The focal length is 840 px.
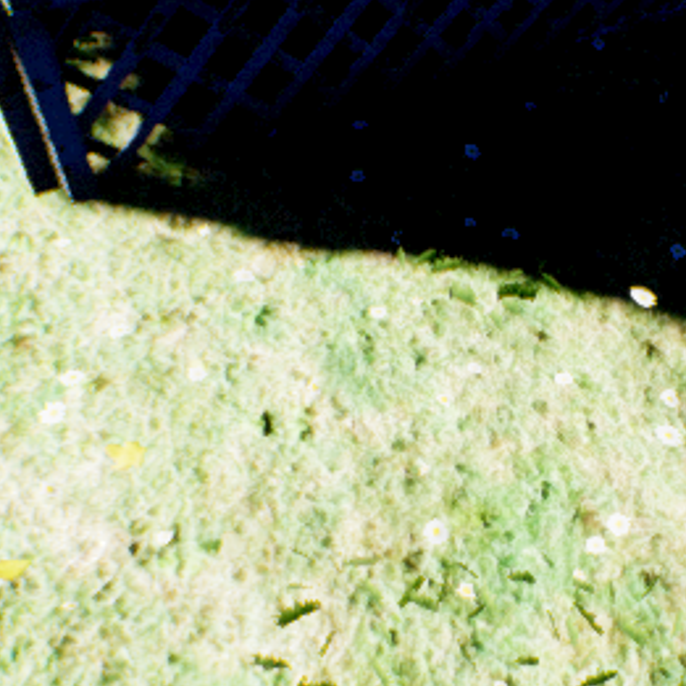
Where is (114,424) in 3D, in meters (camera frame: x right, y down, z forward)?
(-0.68, 0.27, 2.80)

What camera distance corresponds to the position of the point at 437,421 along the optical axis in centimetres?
277

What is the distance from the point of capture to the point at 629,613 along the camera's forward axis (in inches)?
93.9

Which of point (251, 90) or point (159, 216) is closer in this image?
point (159, 216)

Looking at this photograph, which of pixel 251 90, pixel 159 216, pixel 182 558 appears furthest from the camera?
pixel 251 90

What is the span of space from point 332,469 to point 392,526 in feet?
0.90

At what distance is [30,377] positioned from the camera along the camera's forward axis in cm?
295

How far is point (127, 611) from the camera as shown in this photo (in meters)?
2.44

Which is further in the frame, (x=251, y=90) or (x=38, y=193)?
(x=251, y=90)

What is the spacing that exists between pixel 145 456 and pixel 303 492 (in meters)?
0.49

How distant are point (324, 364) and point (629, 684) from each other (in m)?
1.43

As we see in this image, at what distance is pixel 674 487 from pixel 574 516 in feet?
1.30

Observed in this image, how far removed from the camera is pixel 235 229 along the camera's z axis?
11.1ft

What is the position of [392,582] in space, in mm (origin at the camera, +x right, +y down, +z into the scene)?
(156, 718, 2466)

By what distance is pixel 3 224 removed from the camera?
133 inches

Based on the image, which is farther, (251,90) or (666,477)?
(251,90)

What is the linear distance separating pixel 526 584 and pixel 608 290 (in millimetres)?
1305

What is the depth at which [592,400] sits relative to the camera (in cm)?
284

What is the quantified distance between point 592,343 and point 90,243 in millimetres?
1849

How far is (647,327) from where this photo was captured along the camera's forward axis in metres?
3.11

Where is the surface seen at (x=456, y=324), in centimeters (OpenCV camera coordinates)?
(42, -6, 299)

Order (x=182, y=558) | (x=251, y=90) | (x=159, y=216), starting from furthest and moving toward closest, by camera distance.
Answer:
1. (x=251, y=90)
2. (x=159, y=216)
3. (x=182, y=558)

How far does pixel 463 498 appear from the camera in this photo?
261 cm
